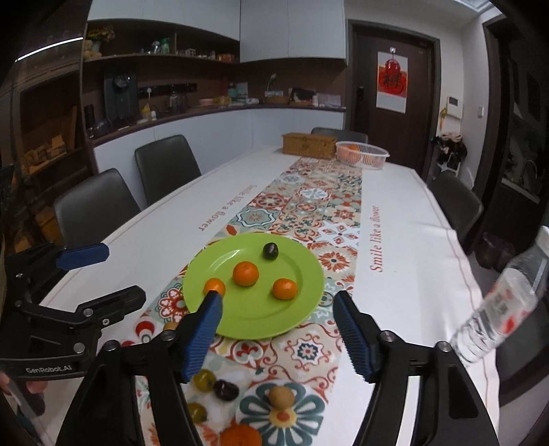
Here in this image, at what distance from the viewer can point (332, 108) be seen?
1.61 meters

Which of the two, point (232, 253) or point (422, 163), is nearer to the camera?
point (232, 253)

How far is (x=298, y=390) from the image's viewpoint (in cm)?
19.3

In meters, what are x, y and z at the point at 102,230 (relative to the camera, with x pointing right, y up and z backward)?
(-0.720, 0.023, -0.648)

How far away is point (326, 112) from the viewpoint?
161.4cm

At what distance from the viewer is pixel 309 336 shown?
0.835 ft

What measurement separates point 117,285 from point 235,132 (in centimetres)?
167.1

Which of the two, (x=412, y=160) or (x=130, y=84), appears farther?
(x=412, y=160)

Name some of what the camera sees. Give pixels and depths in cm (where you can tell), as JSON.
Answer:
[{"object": "orange", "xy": [240, 435]}, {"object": "clear water bottle", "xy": [501, 305]}, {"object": "green plate", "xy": [240, 319], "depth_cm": 26.4}, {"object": "tan longan", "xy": [281, 396], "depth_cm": 16.8}, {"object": "woven box", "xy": [309, 145], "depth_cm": 93.3}, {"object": "dark plum", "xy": [270, 250], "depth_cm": 35.9}]

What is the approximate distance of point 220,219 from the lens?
0.49 metres

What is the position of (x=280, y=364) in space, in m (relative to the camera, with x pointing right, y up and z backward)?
(0.004, -0.154, -0.221)

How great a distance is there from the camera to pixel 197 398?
0.580ft

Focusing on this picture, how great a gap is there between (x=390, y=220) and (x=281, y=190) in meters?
0.32

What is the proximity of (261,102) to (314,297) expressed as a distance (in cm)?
225.6

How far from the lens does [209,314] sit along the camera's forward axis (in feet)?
0.32

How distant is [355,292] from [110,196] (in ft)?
3.11

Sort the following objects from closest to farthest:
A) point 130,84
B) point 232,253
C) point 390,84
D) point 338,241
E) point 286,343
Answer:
point 286,343
point 232,253
point 338,241
point 130,84
point 390,84

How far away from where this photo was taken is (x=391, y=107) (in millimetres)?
1686
